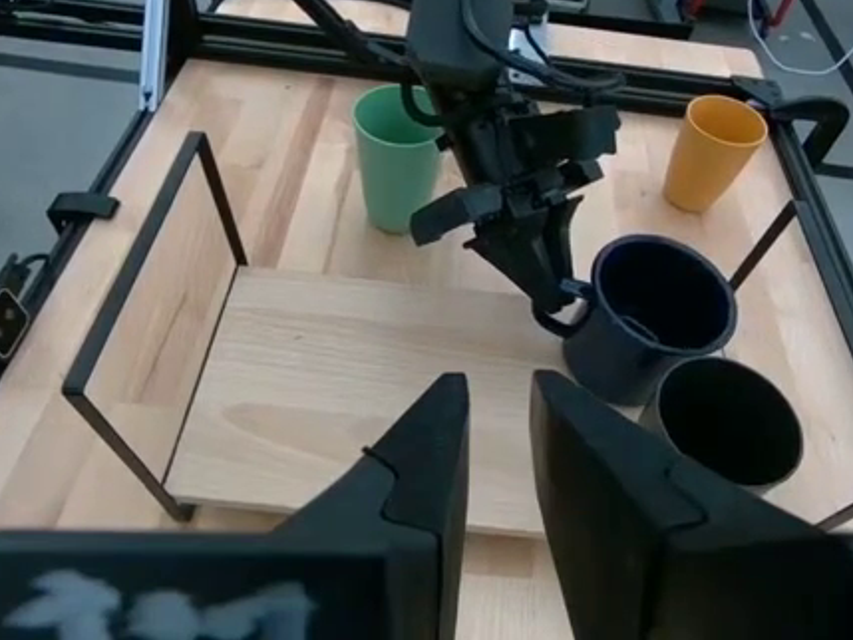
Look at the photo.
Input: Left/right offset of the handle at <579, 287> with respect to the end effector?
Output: Right by 3.5 inches
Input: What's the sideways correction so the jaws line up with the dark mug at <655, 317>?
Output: Right by 6.3 inches
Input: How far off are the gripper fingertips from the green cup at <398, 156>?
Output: 17.6 inches
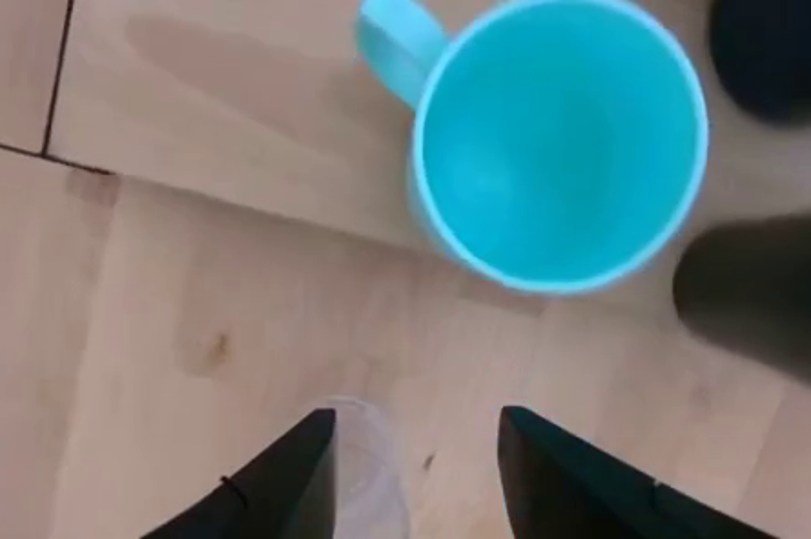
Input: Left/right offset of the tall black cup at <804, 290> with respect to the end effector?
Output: Right by 4.9 inches
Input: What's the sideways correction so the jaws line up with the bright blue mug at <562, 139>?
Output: Right by 2.6 inches
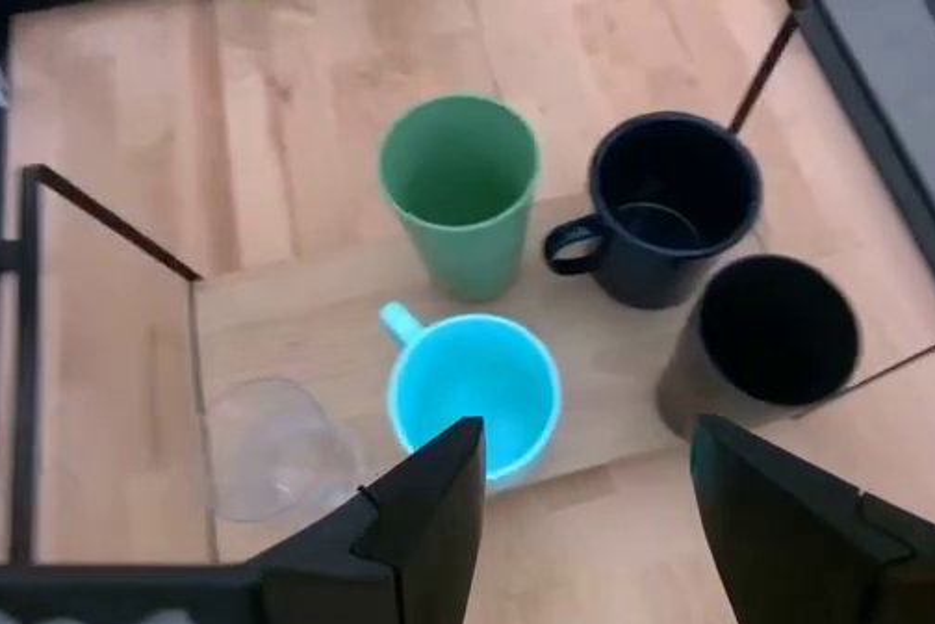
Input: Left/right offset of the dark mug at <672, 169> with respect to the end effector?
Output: Right by 3.3 inches
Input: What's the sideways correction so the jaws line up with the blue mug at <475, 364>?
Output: Left by 1.7 inches
